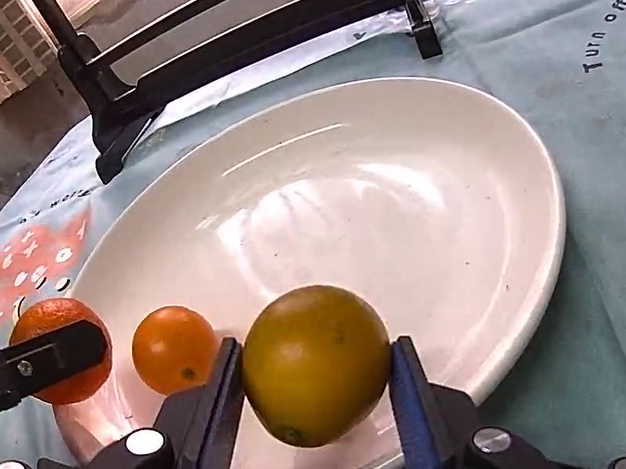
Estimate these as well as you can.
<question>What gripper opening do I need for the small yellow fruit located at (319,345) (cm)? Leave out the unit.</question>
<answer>4</answer>
